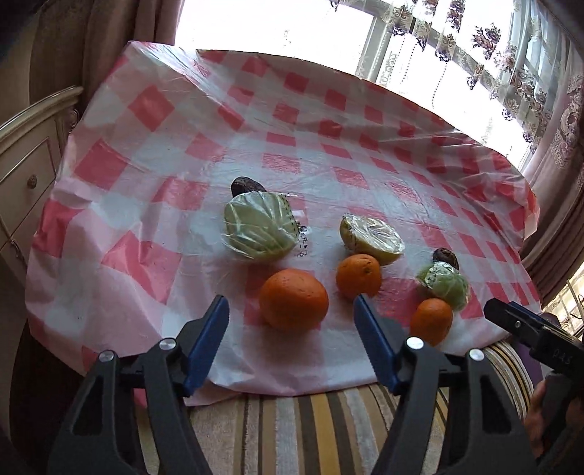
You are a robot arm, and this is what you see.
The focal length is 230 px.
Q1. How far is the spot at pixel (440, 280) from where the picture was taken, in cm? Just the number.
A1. 16.2

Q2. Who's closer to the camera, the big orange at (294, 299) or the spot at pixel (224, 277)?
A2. big orange at (294, 299)

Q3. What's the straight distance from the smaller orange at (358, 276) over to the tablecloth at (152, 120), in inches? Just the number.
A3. 12.3

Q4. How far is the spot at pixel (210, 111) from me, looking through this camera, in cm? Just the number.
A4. 31.8

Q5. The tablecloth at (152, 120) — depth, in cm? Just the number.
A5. 23.8

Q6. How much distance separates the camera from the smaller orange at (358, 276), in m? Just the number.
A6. 0.164

